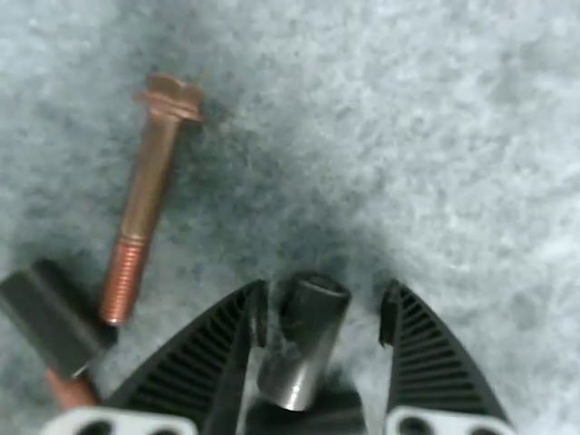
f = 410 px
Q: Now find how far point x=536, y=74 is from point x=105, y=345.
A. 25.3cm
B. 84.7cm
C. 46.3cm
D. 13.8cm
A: D
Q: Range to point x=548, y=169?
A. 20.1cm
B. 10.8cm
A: B
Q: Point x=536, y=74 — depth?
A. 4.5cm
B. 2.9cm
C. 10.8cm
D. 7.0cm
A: C
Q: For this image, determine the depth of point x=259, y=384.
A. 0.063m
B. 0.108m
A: B
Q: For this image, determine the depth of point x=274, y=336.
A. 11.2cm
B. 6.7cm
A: A
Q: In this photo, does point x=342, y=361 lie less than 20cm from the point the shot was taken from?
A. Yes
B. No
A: A
